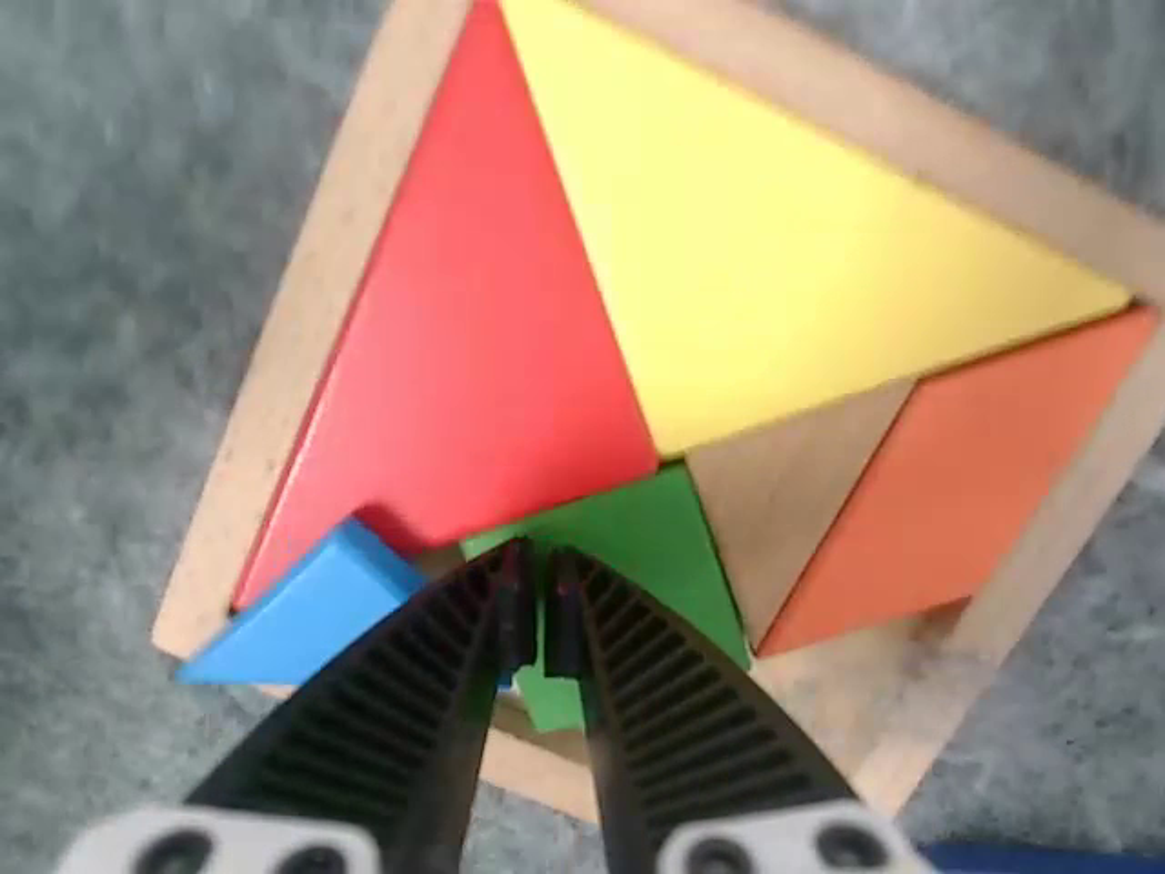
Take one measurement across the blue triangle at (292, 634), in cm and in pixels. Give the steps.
Real size: about 3.1 cm
Edge pixels: (241, 681), (388, 548)
Apparent size = sqrt((388 - 241)^2 + (681 - 548)^2) = 198 px
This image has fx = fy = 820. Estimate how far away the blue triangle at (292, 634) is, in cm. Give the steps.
Distance = focal length * real size / apparent size = 820 * 3.1 / 198 = 12.8 cm
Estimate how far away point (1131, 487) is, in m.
0.131
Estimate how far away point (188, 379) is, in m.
0.124
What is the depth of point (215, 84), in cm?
11.3
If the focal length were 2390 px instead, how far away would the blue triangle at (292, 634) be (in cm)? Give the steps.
Distance = focal length * real size / apparent size = 2390 * 3.1 / 198 = 37.4 cm
